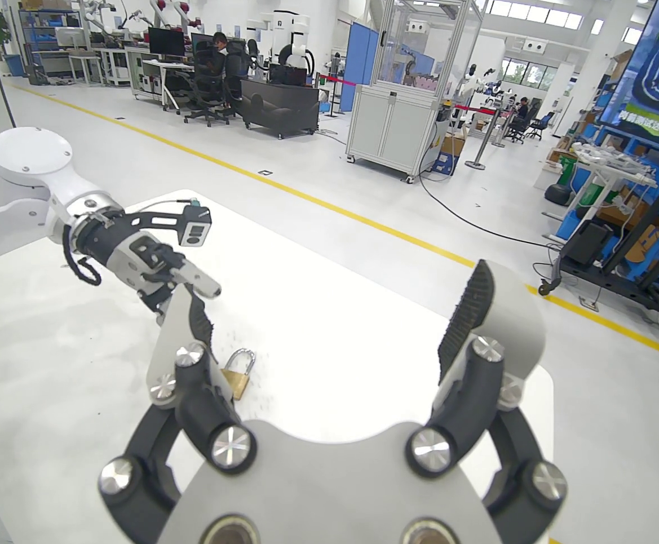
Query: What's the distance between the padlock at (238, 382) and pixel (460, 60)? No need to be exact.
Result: Approximately 371 centimeters
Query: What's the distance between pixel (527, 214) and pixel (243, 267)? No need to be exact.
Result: Approximately 350 centimeters
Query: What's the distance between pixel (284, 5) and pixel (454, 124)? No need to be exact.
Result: Approximately 545 centimeters
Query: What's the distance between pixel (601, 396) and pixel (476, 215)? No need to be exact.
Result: Approximately 197 centimeters
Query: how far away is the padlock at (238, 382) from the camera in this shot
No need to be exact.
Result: Approximately 38 centimeters
